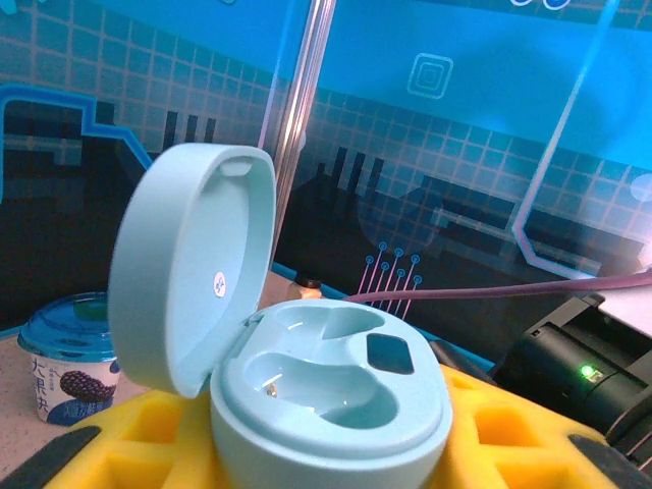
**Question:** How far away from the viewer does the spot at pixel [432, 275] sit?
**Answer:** 0.802 meters or so.

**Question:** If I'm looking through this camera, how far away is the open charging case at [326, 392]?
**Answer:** 0.066 meters, roughly.

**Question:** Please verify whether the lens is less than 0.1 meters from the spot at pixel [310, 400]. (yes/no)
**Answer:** Yes

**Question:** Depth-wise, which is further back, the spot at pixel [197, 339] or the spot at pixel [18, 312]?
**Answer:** The spot at pixel [18, 312] lies farther out.

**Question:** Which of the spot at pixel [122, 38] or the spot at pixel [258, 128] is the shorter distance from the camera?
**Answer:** The spot at pixel [122, 38] is closer.

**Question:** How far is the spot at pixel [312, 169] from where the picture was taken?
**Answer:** It's roughly 0.888 meters from the lens.

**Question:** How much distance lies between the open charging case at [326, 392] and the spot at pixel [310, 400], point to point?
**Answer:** They're about 0.003 meters apart.

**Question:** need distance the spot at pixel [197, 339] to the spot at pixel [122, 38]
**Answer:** About 0.576 meters.

